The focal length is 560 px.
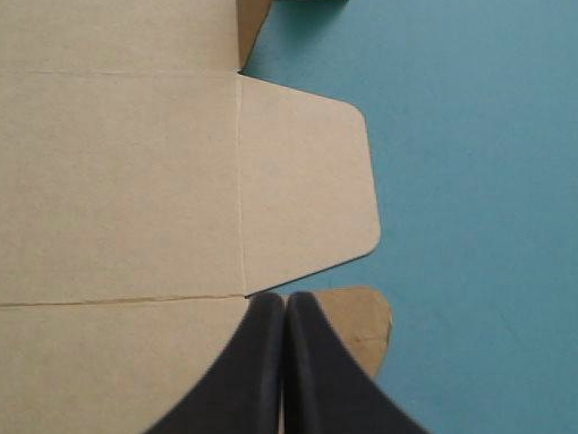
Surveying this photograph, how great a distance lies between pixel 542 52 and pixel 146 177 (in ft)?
1.16

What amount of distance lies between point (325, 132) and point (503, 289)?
16.9cm

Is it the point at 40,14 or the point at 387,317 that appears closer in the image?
the point at 387,317

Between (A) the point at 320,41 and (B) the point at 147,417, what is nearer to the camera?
(B) the point at 147,417

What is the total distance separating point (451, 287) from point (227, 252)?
0.15 meters

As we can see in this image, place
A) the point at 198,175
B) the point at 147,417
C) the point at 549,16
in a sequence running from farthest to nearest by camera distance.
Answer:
the point at 549,16, the point at 198,175, the point at 147,417

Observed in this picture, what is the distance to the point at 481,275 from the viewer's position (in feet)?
1.28

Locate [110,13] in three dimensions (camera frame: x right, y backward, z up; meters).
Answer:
(-0.152, -0.466, 0.173)

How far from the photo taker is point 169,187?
15.66 inches

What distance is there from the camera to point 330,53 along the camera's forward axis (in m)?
0.47

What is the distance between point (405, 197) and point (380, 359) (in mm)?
120

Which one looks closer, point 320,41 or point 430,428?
point 430,428

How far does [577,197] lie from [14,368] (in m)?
0.40

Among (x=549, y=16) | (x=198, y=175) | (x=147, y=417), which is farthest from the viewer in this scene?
(x=549, y=16)

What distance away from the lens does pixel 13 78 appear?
42.7cm

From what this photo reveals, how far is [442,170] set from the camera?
16.74 inches

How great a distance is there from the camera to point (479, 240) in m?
0.40

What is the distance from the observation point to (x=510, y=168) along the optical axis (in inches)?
17.00

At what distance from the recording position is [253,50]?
0.46 metres

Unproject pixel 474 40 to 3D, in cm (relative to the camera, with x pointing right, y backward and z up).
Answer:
(16.3, -49.0, 15.6)

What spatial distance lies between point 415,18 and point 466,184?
0.562 ft

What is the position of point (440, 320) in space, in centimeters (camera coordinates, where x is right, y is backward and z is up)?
(9.9, -37.3, -6.7)

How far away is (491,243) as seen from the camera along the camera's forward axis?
40.2cm
